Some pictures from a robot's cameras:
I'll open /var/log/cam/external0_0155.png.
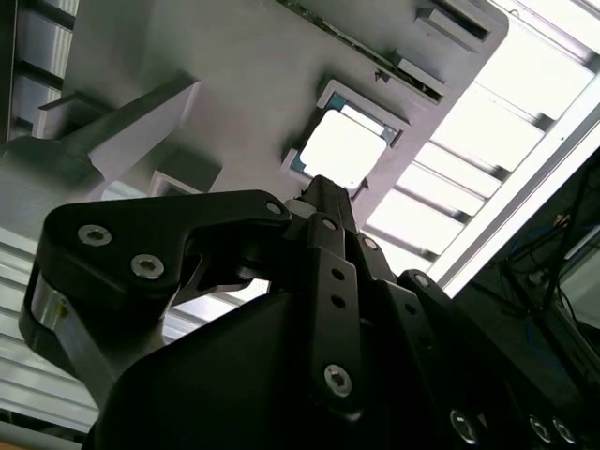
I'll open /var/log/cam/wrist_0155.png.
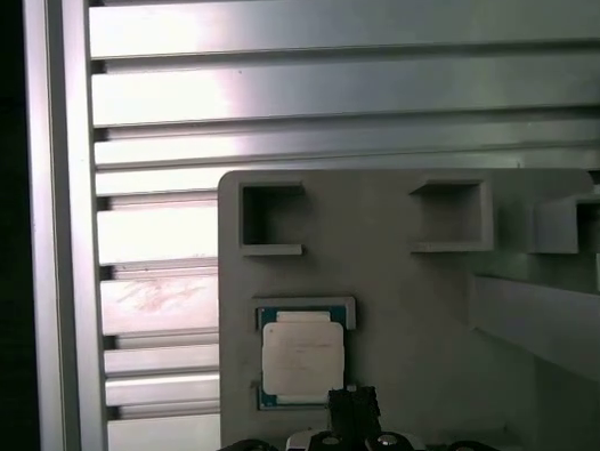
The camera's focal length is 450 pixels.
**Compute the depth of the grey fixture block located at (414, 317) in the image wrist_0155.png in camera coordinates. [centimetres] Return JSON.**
{"answer_cm": 25.3}

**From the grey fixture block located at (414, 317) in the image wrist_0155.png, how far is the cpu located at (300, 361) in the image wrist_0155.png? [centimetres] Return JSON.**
{"answer_cm": 6.9}

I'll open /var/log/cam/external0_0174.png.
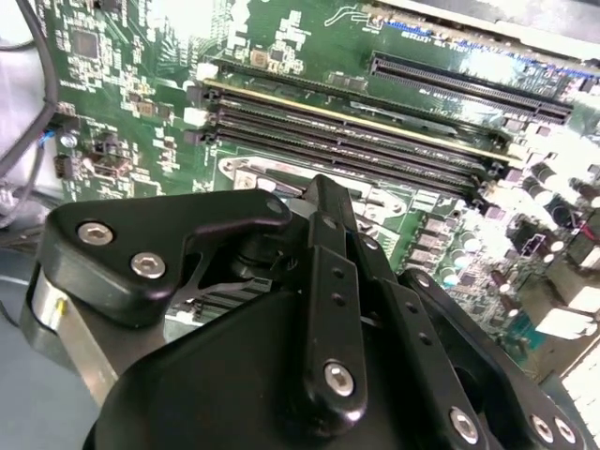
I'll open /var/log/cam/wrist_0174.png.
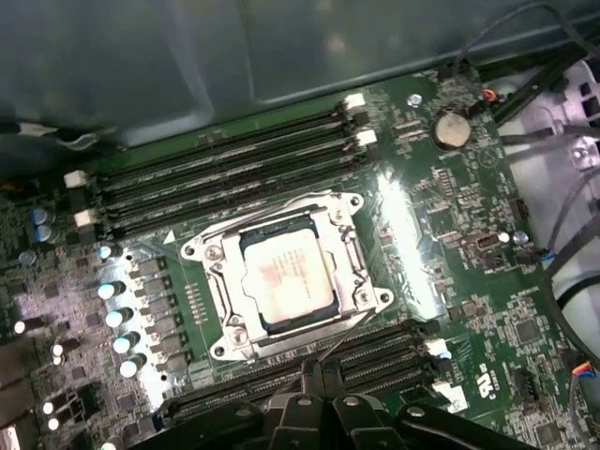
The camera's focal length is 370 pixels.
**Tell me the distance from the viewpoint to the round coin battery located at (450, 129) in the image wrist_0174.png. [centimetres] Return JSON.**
{"answer_cm": 21.0}

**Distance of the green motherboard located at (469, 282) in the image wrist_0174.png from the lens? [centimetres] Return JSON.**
{"answer_cm": 21.1}

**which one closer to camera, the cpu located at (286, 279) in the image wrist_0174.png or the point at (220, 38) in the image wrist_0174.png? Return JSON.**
{"answer": "point at (220, 38) in the image wrist_0174.png"}

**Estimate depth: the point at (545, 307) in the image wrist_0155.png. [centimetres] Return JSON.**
{"answer_cm": 17.1}

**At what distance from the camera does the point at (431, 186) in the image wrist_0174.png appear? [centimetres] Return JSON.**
{"answer_cm": 21.3}

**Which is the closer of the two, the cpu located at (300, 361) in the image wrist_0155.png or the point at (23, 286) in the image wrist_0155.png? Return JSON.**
{"answer": "cpu located at (300, 361) in the image wrist_0155.png"}

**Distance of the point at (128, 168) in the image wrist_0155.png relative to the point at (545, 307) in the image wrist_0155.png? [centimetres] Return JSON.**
{"answer_cm": 22.7}

